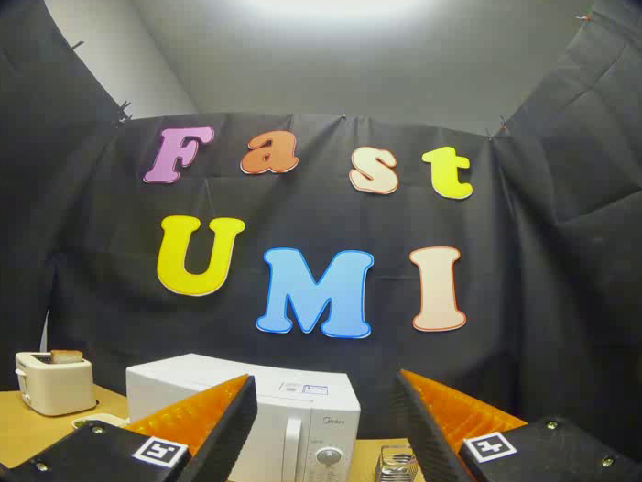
pixel x=416, y=312 camera range:
80.7cm.
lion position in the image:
No lion visible.
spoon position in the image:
No spoon in this image.
metal holder in view:
Yep.
